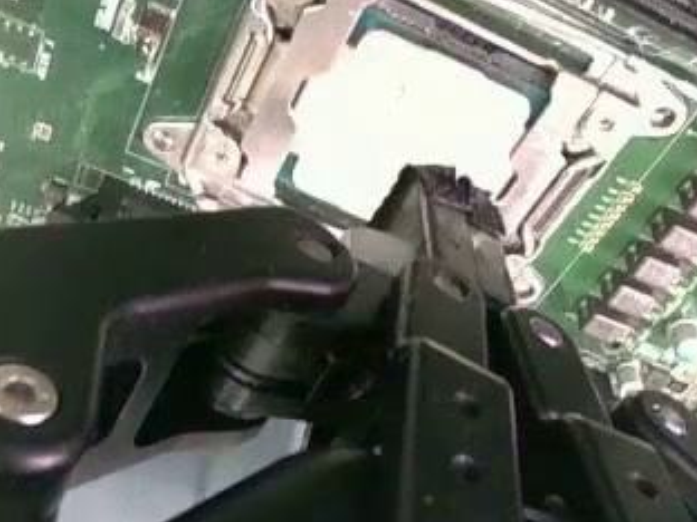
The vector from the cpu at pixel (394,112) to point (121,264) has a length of 4.1 in.
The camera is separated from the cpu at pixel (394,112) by 7.2 in.
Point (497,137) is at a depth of 7.3 in.
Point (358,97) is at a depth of 7.2 in.
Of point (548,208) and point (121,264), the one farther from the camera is point (548,208).
